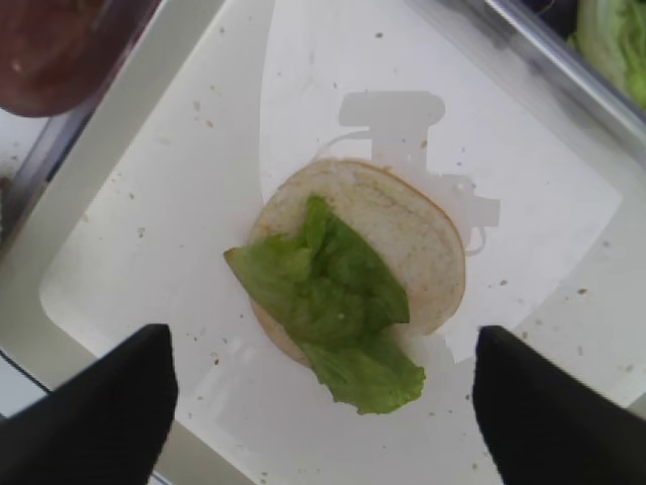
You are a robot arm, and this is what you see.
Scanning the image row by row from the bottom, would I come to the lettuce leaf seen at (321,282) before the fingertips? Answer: No.
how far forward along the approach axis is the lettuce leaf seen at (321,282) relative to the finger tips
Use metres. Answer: Still 0.067 meters.
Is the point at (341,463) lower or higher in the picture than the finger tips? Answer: In the picture, the point at (341,463) appears lower than the finger tips.
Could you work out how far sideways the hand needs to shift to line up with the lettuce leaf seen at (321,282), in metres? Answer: About 0.001 meters to the left, I think.
